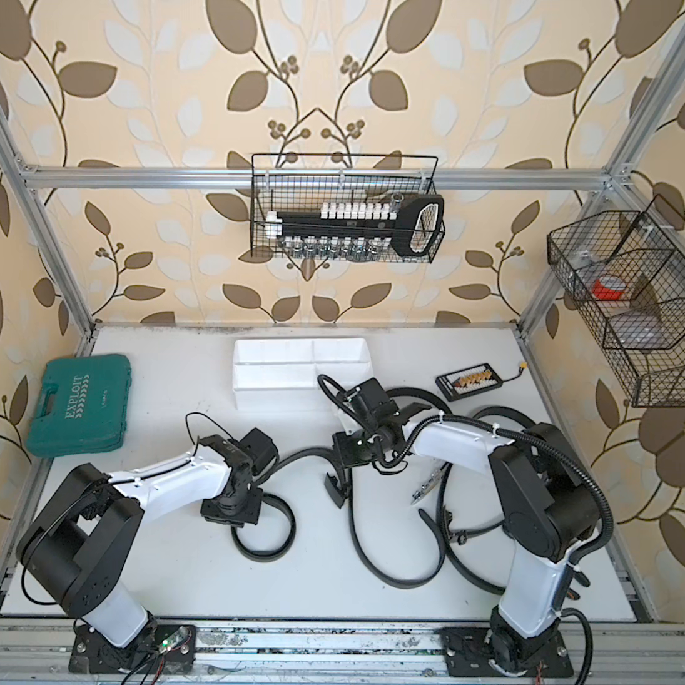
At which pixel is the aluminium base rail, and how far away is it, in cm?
(229, 654), 76.5 cm
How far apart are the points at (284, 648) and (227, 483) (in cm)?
34.0
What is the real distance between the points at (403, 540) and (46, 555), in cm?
64.2
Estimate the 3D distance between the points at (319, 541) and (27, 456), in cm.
65.5
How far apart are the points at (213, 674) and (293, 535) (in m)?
0.250
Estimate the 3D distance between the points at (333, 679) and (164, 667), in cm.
27.0
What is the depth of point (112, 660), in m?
0.689
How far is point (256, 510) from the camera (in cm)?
79.8
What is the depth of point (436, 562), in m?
0.848
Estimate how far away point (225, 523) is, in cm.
80.4
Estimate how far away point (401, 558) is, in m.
0.849
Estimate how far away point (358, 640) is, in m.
0.768
